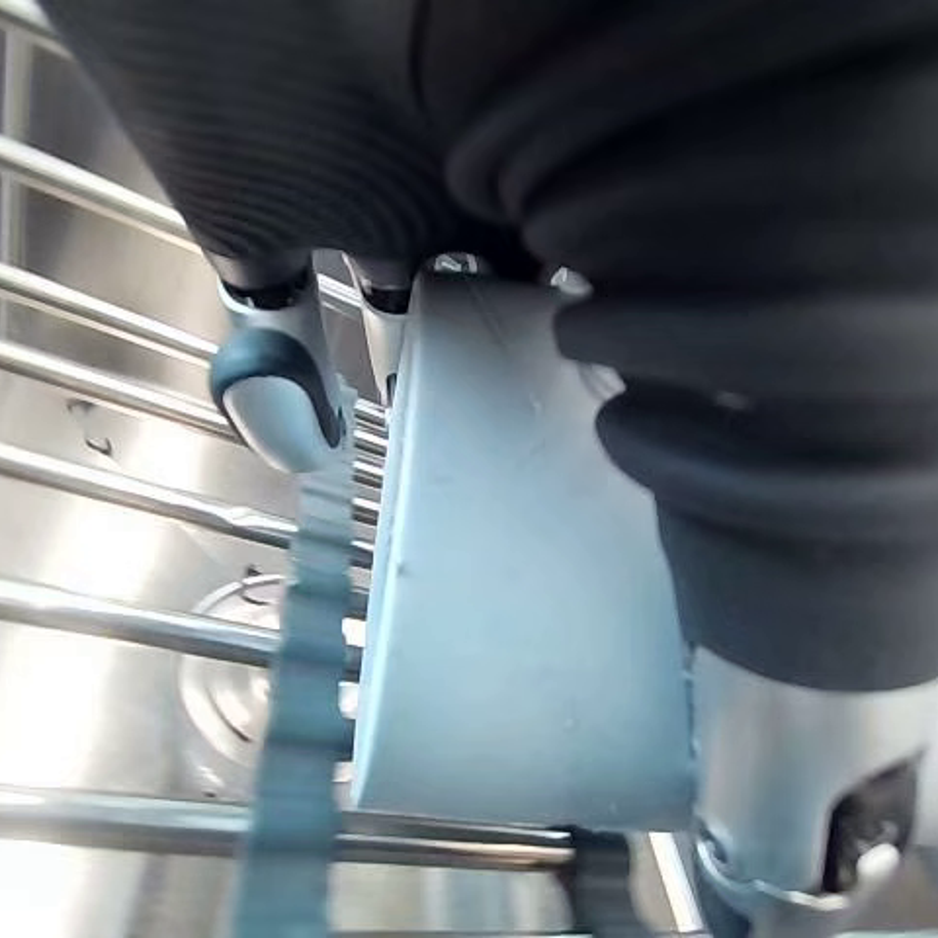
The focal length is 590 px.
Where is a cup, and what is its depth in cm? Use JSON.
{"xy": [518, 589], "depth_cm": 8.3}
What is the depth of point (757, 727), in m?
0.066
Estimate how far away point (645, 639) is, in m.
0.082
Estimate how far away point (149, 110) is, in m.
0.074
